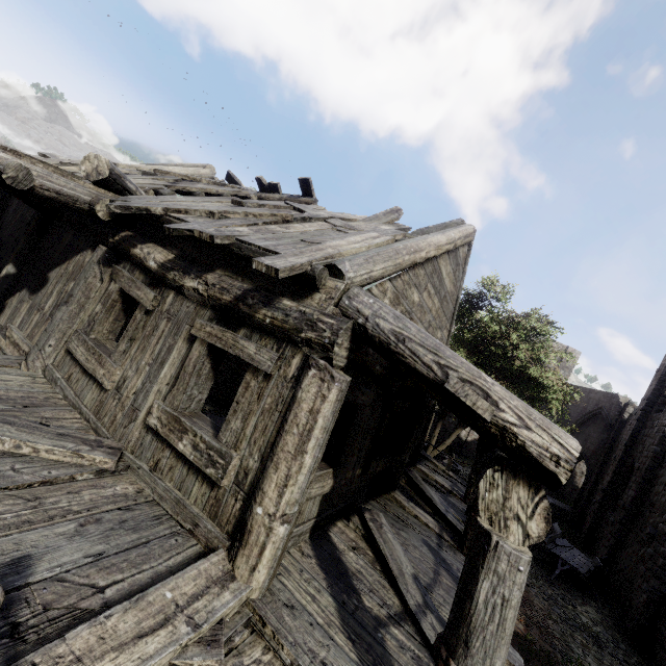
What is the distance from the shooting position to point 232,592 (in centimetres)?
290

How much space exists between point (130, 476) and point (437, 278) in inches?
238

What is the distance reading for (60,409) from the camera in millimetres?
4594

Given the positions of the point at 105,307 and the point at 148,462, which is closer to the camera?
the point at 148,462

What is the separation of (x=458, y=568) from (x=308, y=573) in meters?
3.37

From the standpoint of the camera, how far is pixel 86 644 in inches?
84.0

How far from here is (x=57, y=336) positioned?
533 cm

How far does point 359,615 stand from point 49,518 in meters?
3.20

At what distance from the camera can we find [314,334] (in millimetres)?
3434

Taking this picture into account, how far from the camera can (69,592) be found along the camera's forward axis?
243 cm

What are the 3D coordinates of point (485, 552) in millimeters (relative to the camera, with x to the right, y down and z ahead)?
(1151, 1654, 2514)

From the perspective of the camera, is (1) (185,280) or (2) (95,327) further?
(2) (95,327)

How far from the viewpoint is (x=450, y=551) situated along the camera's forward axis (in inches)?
245

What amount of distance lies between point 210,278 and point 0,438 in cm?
272

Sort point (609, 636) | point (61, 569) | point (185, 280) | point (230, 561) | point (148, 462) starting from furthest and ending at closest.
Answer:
point (609, 636), point (185, 280), point (148, 462), point (230, 561), point (61, 569)

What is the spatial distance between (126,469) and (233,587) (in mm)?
1987

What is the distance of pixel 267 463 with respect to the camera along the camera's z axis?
10.8 ft

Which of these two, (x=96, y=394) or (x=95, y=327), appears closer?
(x=96, y=394)

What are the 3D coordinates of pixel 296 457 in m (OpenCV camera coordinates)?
(-0.35, 1.19, 3.18)

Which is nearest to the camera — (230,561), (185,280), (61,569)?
(61,569)

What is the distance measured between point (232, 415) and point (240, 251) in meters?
1.92

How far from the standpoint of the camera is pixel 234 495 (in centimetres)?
345

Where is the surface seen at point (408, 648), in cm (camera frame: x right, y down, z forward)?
(80, 334, 352)
